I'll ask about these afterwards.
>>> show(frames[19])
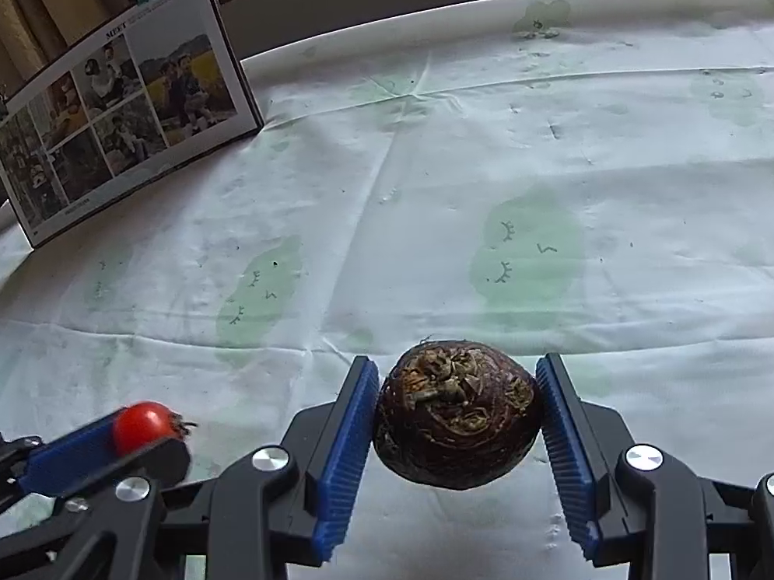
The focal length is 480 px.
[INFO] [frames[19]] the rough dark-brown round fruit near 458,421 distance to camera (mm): 101
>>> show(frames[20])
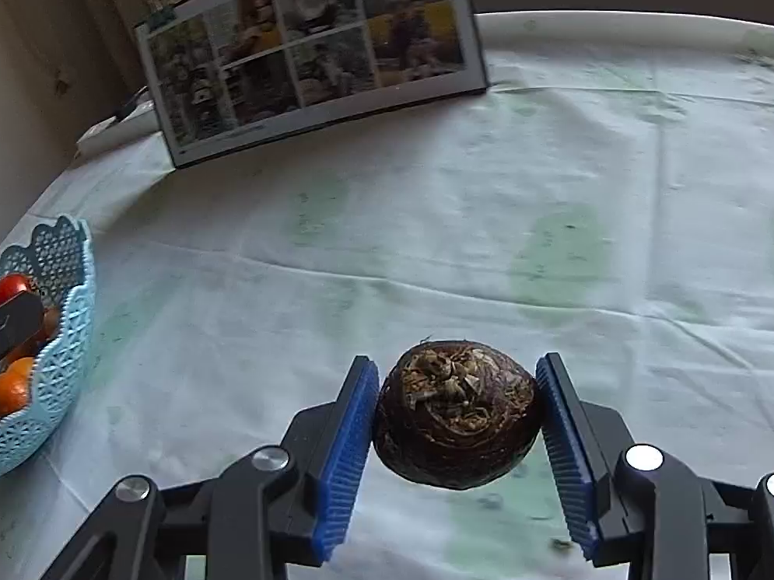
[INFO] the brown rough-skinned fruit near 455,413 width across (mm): 39
